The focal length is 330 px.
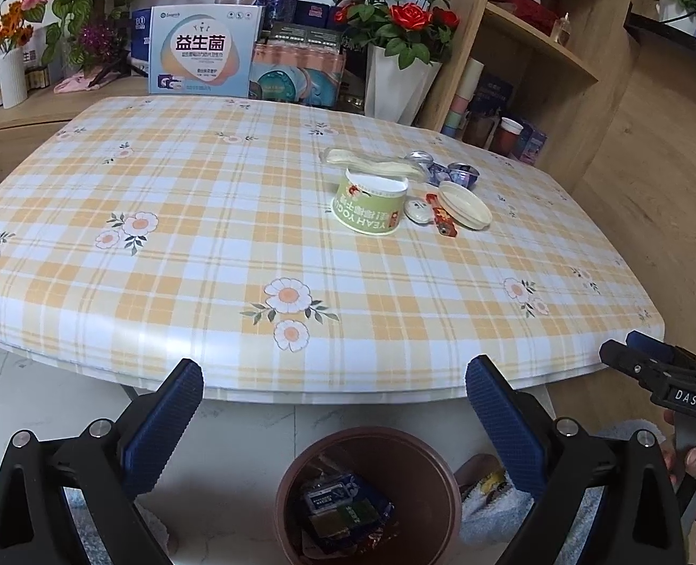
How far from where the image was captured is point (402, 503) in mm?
488

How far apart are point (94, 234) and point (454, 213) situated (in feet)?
1.387

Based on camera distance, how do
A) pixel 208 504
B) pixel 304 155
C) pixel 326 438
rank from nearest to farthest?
pixel 326 438 → pixel 304 155 → pixel 208 504

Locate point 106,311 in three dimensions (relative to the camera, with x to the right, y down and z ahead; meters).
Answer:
(-0.190, 0.026, 0.206)

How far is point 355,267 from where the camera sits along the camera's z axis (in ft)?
1.030

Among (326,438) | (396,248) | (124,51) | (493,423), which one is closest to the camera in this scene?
(493,423)

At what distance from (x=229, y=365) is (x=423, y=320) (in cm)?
17.0

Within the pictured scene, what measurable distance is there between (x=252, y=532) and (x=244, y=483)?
0.109 metres

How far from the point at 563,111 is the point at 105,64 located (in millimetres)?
1385

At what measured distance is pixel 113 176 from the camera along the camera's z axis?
0.316 meters

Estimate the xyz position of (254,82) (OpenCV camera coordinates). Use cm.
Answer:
(-19.8, -42.7, 58.7)

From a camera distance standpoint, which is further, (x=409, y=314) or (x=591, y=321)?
(x=591, y=321)

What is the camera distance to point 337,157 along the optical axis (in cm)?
33.3

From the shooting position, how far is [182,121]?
0.453 m

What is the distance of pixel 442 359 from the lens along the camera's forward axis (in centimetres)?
27.0

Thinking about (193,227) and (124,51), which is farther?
(124,51)

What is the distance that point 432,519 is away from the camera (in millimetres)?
405

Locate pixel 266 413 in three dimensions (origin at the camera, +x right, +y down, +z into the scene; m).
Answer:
(-0.176, 0.289, 0.665)

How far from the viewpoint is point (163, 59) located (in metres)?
0.551

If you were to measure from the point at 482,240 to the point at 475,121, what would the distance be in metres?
0.530

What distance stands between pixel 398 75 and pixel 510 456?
72.8 centimetres

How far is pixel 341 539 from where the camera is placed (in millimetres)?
434

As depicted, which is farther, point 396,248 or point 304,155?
point 304,155
